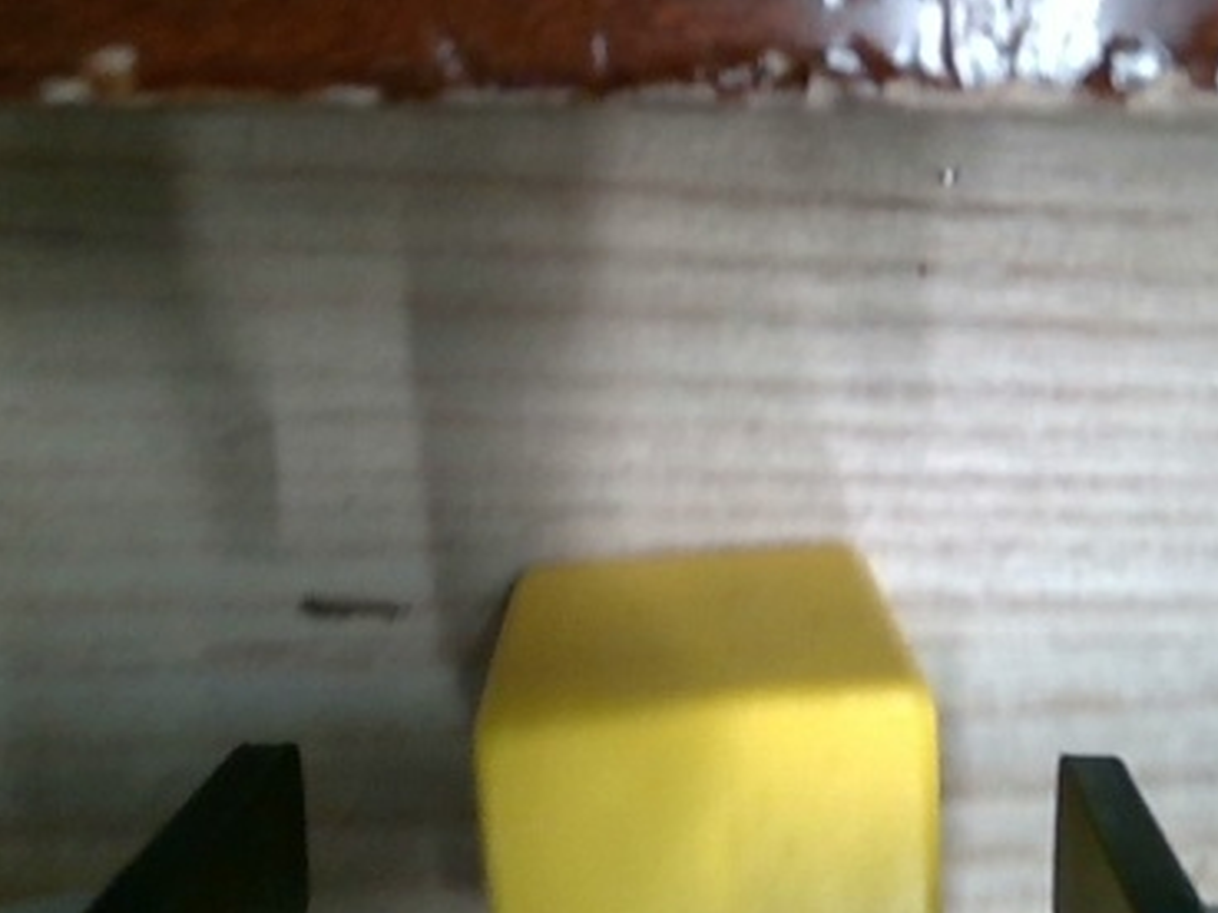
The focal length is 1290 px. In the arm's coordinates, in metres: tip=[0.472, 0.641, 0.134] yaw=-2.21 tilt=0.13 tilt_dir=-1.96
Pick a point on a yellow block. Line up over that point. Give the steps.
Yellow block: at (706, 742)
Where the gripper would land: (691, 785)
Offset right in the image ≈ 0.000 m
Offset up in the image ≈ 0.016 m
Image right, in the arm's axes = (cos(yaw), sin(yaw)) = (cos(-2.21), sin(-2.21)) = (-0.597, -0.803)
Image up, in the arm's axes = (-sin(yaw), cos(yaw)) = (0.803, -0.597)
Move = offset right × image right + offset up × image up = 0.000 × (-0.597, -0.803) + 0.016 × (0.803, -0.597) = (0.013, -0.010) m
New position = tip + move = (0.472, 0.641) + (0.013, -0.010) = (0.485, 0.631) m
Distance to move = √(0.013² + (-0.010)²) = 0.016 m
Lined up before the move (within 0.02 m)? 0.016 < 0.02, so yes
